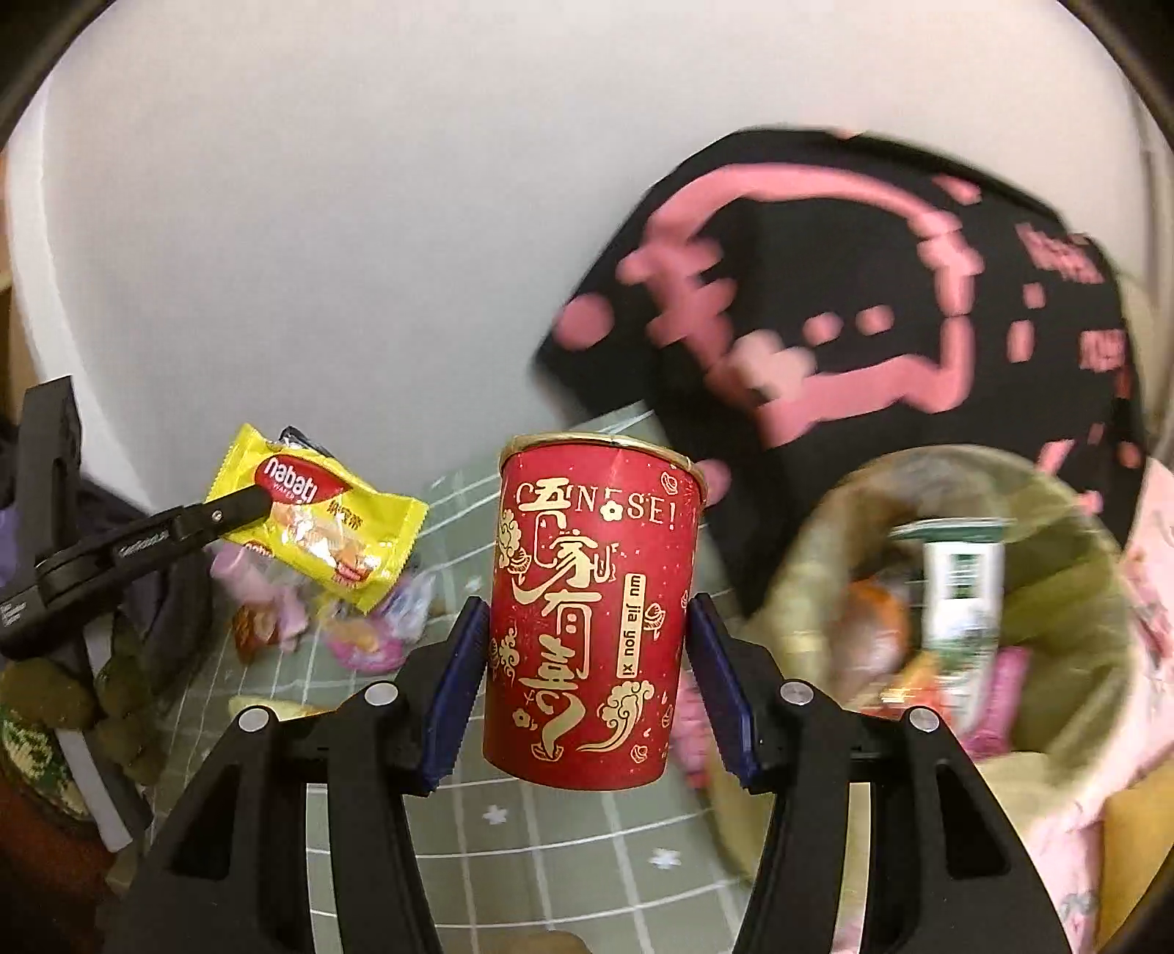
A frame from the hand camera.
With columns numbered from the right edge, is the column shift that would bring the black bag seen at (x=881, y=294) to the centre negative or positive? positive
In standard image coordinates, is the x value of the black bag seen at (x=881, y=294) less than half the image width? no
